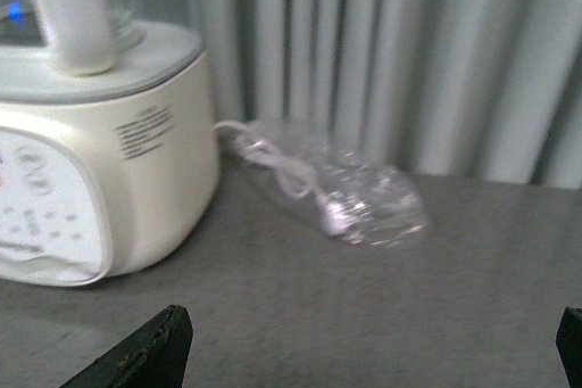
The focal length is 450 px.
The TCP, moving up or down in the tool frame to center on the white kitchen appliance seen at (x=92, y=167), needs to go 4.9 centimeters down.
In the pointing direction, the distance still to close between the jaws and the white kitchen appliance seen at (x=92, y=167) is 19.5 centimeters.
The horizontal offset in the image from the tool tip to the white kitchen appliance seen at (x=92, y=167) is 16.3 centimeters left.
